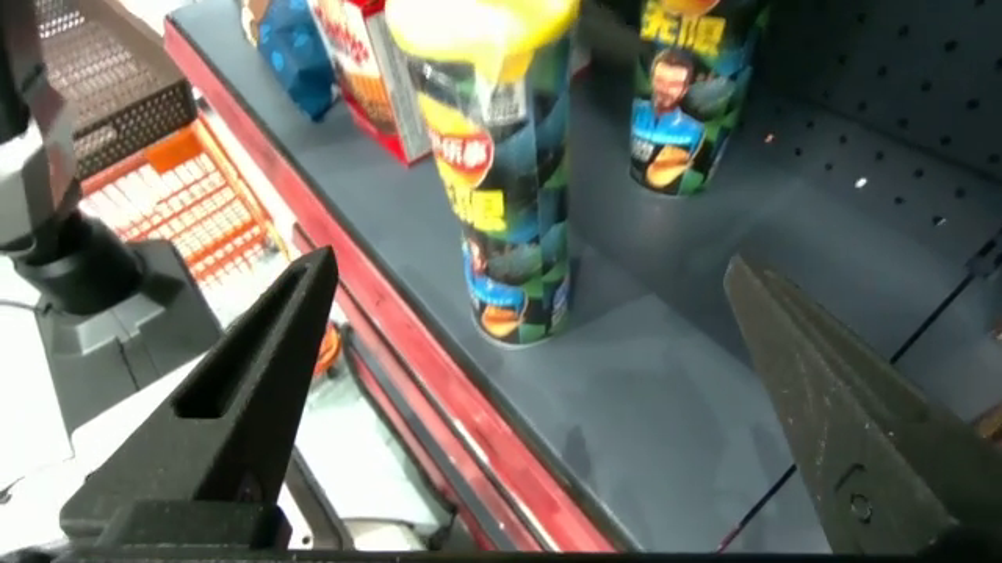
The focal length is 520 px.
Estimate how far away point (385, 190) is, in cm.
43.8
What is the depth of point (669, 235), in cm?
37.8
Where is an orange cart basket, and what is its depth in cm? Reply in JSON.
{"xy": [185, 172], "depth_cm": 80.0}
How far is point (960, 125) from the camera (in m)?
0.306
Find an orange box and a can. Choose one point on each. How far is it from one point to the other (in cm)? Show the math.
Orange box: at (367, 57), depth: about 38.2 cm
Can: at (700, 33), depth: about 30.4 cm
Gap across the image: about 21.7 cm
Depth gap = 38.2 - 30.4 = 7.8 cm
Total distance = sqrt(gap across the image^2 + depth gap^2) = sqrt(21.7^2 + 7.8^2) = 23.1 cm
